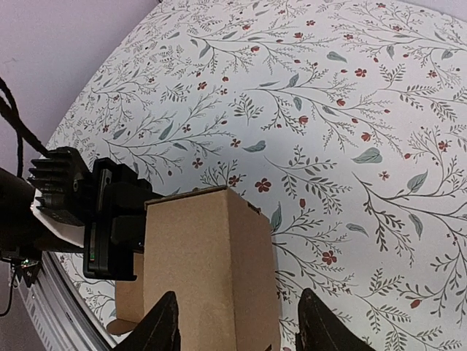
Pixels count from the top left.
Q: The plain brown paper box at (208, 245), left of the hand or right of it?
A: Left for the plain brown paper box at (208, 245).
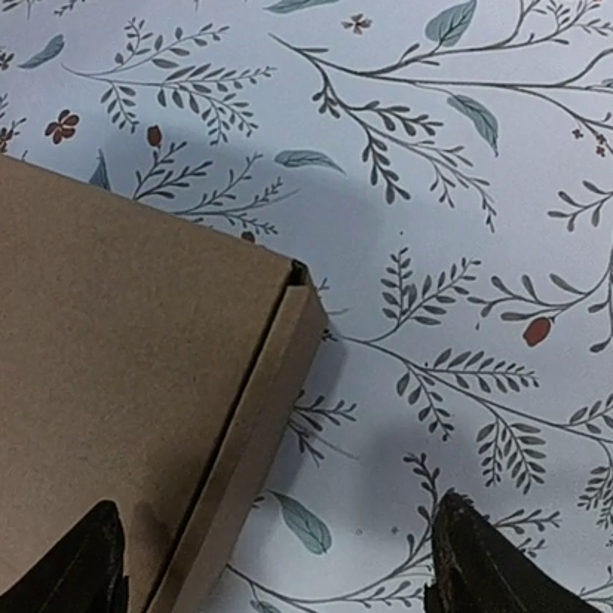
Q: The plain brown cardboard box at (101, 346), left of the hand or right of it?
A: Left for the plain brown cardboard box at (101, 346).
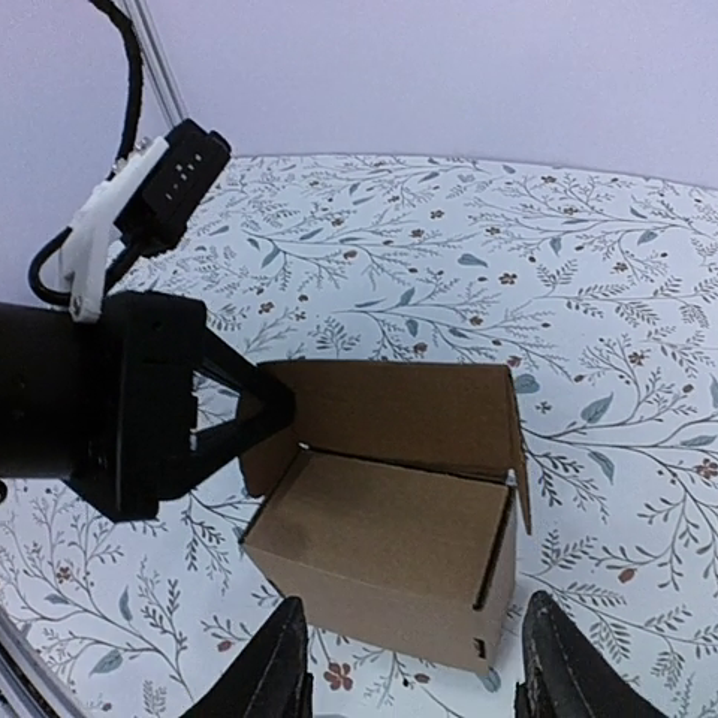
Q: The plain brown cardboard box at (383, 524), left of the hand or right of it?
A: Left for the plain brown cardboard box at (383, 524).
